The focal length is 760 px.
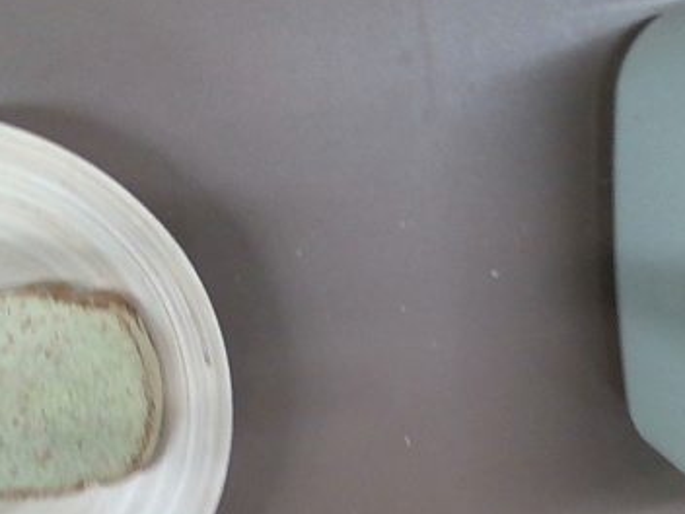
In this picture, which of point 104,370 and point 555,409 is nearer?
point 104,370

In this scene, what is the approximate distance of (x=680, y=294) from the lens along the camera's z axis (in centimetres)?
34.7

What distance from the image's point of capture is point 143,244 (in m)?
0.373

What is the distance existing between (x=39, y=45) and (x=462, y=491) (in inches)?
13.57

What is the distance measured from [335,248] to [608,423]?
0.193 m

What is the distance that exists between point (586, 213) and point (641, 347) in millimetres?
80

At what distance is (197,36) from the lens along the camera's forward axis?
0.398 meters

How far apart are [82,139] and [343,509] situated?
26.0cm

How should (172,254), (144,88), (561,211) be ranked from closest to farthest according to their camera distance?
(172,254) < (144,88) < (561,211)

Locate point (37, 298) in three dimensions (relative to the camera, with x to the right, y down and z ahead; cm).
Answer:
(-16.1, 2.2, 38.9)

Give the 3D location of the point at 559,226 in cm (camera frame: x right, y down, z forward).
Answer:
(12.0, -1.6, 42.8)

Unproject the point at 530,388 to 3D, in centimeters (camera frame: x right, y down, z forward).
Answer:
(10.9, 7.7, 44.0)

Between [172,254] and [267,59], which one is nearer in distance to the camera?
[172,254]

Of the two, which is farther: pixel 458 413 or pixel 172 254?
pixel 458 413

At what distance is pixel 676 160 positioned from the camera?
33.9cm

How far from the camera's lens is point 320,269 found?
1.383 ft

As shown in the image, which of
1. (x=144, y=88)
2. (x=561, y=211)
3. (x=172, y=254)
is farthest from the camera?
(x=561, y=211)

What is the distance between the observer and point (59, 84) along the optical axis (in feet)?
1.303

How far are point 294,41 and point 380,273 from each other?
13.2cm

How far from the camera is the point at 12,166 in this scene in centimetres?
36.1

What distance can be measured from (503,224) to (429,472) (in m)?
0.151

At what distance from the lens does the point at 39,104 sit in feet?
1.306

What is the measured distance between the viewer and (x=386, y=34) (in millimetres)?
405
